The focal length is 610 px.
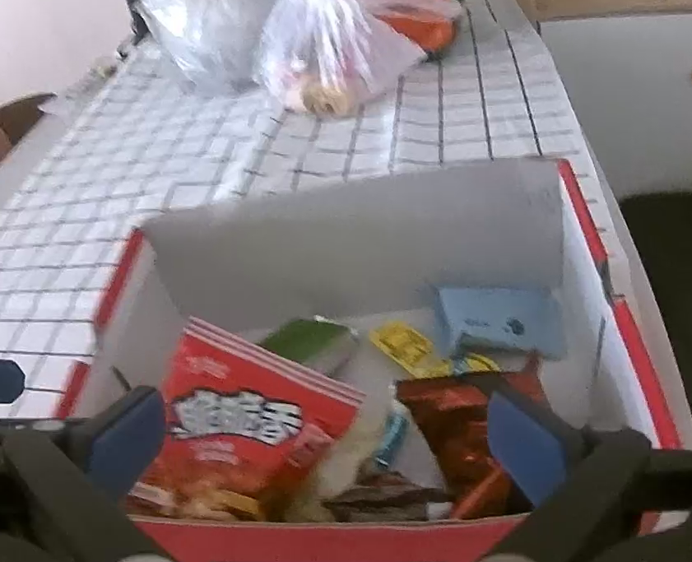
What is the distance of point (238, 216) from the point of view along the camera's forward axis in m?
0.384

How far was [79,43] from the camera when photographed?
45.52 inches

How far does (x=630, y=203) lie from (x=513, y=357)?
68.3 cm

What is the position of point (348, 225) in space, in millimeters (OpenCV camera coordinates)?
(2, -35, 384)

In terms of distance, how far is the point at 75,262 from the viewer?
0.564 m

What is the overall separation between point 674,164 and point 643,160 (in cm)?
5.8

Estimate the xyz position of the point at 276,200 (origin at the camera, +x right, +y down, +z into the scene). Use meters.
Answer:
(-0.043, -0.050, 0.376)

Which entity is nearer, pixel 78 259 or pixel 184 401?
pixel 184 401

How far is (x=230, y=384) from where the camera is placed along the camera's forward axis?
29.6 cm

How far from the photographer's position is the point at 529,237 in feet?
1.247

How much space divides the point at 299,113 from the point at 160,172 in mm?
176

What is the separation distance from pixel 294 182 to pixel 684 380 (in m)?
0.531

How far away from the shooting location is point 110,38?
3.761 ft

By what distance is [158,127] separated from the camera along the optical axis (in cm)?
76.1

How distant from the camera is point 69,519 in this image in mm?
63

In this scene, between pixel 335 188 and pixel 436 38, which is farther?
pixel 436 38

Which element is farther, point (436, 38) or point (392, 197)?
point (436, 38)

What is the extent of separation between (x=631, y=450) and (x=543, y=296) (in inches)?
13.11

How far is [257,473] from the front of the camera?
26.8 cm

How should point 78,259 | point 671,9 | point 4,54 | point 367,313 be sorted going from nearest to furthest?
point 367,313, point 78,259, point 671,9, point 4,54

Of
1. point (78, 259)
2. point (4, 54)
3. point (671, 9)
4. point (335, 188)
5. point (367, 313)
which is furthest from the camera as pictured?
point (4, 54)

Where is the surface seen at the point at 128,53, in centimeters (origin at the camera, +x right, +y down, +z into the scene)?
(-39.7, -41.3, 101.6)

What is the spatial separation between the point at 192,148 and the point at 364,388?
16.94 inches
